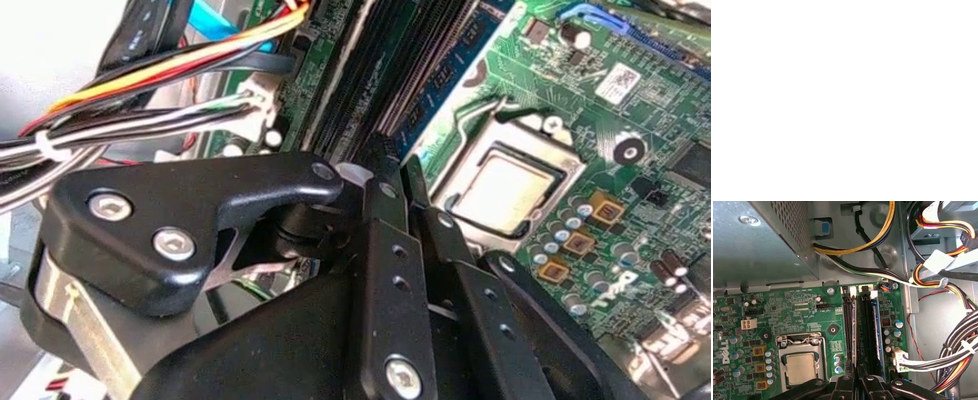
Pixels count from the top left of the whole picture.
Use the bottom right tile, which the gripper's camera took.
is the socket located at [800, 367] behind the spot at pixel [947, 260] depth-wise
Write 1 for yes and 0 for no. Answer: 1
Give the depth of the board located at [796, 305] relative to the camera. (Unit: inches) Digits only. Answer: 7.3
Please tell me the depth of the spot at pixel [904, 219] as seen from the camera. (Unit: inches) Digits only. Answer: 7.7
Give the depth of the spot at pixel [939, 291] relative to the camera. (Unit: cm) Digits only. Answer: 20.0
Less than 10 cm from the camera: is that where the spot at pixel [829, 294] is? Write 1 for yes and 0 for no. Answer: 0
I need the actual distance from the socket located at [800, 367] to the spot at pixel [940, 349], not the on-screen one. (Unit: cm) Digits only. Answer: 17.0
